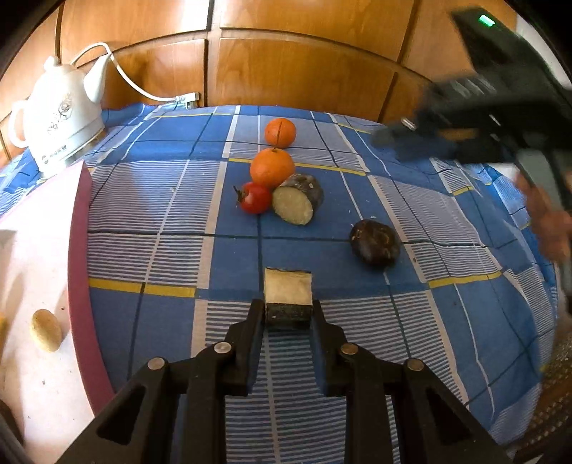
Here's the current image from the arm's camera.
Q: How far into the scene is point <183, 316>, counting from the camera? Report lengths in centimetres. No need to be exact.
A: 11cm, roughly.
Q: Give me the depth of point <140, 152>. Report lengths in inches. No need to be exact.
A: It's 8in away.
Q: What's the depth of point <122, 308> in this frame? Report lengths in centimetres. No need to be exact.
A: The camera is 10cm from point <122, 308>.
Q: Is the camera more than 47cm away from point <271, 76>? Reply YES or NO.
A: NO
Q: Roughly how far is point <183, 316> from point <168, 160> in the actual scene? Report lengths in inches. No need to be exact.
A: The distance is about 7in.
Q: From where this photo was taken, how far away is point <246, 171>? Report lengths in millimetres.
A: Close to 208mm.
